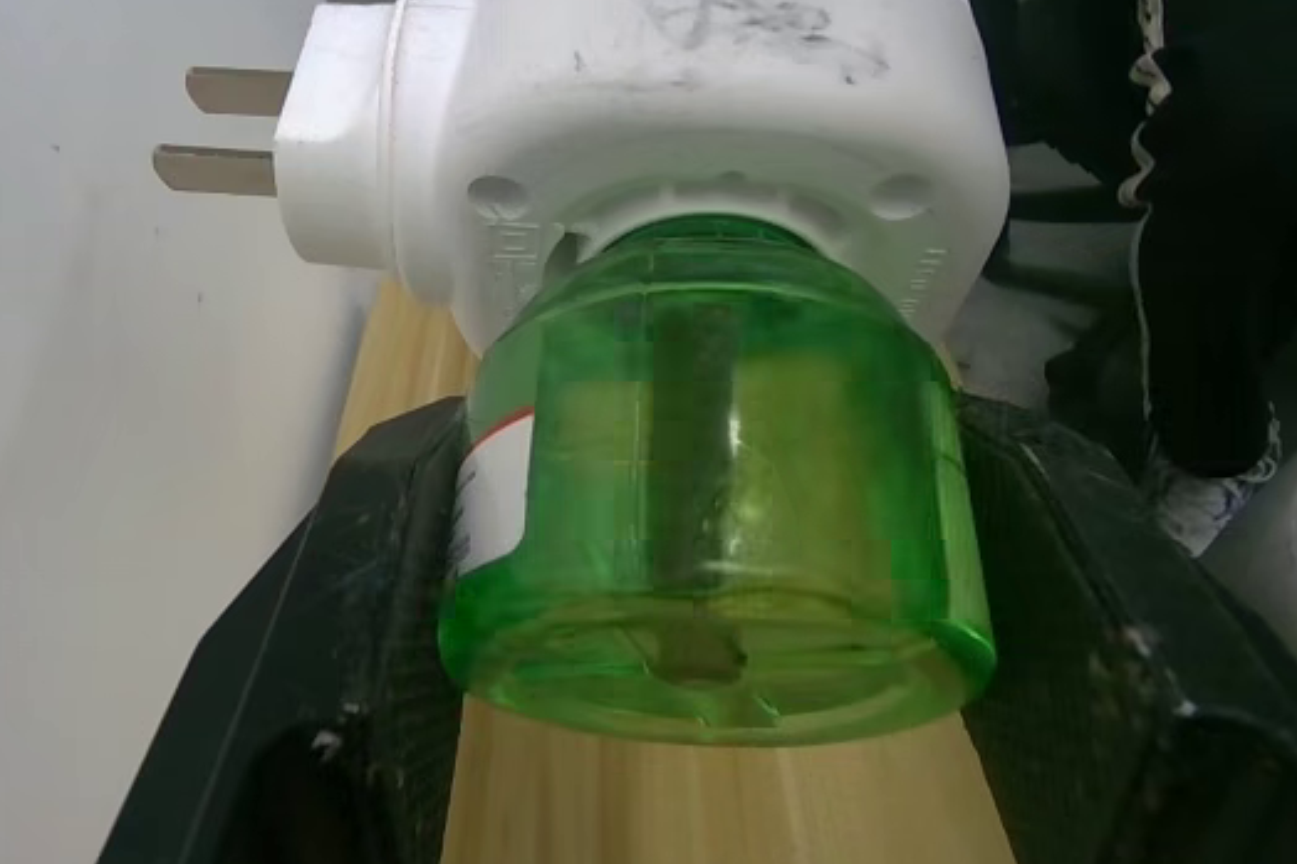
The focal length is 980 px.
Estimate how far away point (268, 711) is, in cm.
5.8
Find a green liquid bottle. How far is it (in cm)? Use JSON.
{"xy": [714, 518], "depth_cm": 6.2}
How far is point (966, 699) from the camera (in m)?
0.07
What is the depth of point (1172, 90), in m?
0.87
